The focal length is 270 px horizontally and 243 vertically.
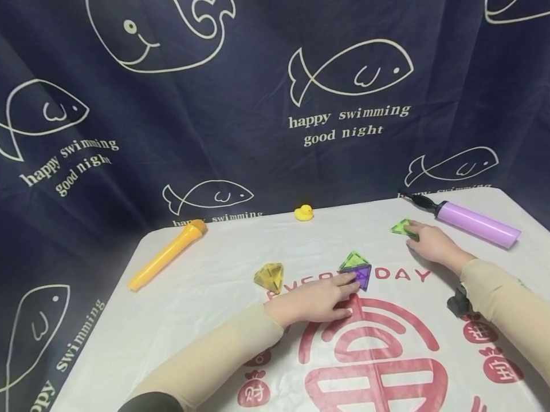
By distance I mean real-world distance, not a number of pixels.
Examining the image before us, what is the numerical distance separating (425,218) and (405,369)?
376 mm

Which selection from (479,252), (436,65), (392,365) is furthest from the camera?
(479,252)

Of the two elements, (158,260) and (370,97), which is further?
(158,260)

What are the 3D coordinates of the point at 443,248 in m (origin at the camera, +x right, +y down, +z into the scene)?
(0.321, 0.090, 0.488)

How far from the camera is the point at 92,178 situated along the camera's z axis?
0.673m

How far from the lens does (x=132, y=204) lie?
0.736 meters

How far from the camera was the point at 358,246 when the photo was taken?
61.5 cm

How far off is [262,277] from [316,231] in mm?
198

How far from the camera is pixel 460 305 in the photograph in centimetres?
43.2

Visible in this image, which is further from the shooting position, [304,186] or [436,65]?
[304,186]

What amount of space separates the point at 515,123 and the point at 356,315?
22.60 inches

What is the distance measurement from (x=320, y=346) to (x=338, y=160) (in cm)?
44.1

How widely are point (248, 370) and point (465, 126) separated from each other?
2.276 ft

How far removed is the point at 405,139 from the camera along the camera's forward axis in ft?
1.949

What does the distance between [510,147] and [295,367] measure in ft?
2.309

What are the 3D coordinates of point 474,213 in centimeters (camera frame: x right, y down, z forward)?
(45.2, 1.9, 57.1)

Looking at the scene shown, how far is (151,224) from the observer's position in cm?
78.0

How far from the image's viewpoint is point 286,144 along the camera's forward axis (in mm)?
602

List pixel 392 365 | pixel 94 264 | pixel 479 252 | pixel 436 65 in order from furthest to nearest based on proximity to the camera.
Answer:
pixel 94 264 → pixel 479 252 → pixel 436 65 → pixel 392 365

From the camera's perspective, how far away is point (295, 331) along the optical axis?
1.603 feet

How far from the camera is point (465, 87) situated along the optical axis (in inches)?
19.67

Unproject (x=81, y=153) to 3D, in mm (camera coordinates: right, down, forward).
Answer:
(-428, -129, 641)

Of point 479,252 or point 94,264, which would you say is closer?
point 479,252
